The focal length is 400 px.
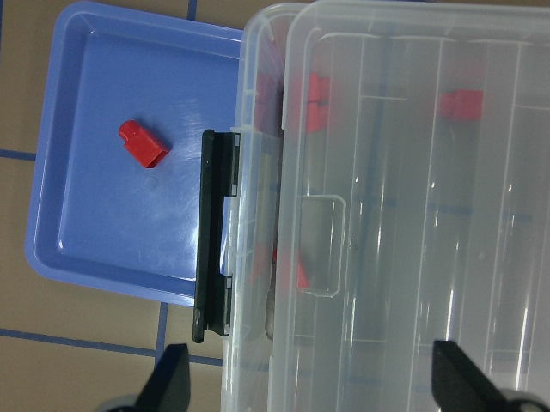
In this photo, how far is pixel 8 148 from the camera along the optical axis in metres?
0.499

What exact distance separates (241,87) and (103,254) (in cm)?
31.1

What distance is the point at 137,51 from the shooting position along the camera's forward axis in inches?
18.89

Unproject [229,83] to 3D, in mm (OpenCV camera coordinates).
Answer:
(-57, -150, 481)

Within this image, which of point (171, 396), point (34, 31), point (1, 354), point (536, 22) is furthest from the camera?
point (1, 354)

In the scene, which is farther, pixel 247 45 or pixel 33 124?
pixel 33 124

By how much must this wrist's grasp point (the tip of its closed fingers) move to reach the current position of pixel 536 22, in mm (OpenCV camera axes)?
(180, -195, 134)

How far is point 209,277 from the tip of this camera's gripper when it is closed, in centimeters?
18.5

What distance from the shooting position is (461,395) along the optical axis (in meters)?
0.121

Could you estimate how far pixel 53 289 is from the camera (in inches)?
20.25

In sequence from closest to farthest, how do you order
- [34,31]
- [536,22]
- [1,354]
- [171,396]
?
[171,396], [536,22], [34,31], [1,354]

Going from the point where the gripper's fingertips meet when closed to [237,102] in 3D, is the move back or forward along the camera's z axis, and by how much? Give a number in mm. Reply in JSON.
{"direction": "forward", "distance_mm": 167}

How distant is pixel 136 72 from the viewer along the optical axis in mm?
483

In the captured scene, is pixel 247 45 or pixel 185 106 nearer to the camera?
pixel 247 45

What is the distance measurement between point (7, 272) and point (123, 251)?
0.157 meters

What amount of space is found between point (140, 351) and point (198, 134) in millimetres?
292

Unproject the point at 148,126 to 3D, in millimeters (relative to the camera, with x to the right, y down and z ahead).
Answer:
(-159, -100, 490)

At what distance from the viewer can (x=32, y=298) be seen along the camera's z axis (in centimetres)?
51.7

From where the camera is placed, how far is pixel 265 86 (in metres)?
0.348

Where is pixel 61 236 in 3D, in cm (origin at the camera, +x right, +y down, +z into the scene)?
(-27.4, 3.7, 50.6)

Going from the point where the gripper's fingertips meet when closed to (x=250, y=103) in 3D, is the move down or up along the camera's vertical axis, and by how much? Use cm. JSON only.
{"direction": "up", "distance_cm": 14.1}

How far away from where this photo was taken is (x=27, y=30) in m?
0.483

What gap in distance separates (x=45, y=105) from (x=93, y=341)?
0.989 ft

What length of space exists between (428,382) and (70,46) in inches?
20.48

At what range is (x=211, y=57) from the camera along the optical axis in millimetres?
477

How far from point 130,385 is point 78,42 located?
1.437 ft

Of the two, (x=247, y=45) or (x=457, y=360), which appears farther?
(x=247, y=45)
